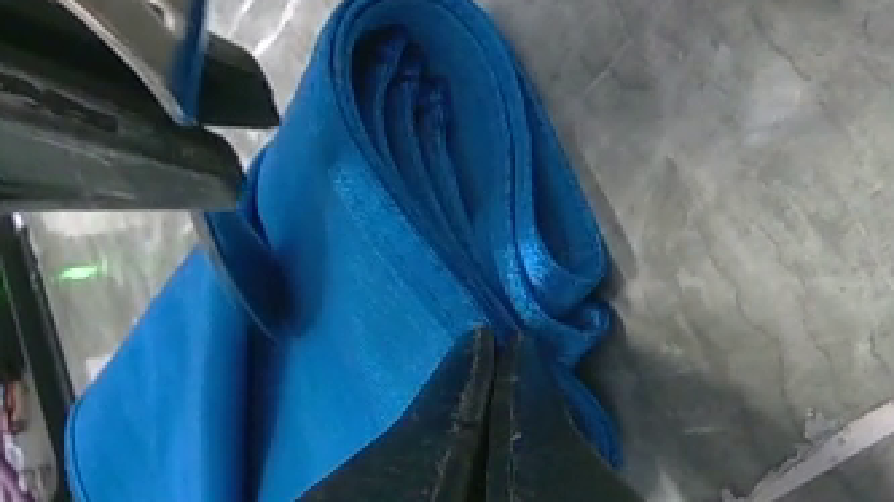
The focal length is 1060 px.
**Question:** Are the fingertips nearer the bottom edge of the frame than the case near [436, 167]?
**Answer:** Yes.

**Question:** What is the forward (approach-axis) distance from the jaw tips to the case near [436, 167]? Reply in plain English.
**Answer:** The forward distance from the fingertips along the tool axis to the case near [436, 167] is 0.032 m.

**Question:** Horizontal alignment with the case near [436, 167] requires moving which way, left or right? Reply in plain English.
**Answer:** The side of the gripper that the case near [436, 167] is on is the left.

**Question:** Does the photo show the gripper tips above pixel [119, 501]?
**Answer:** Yes.

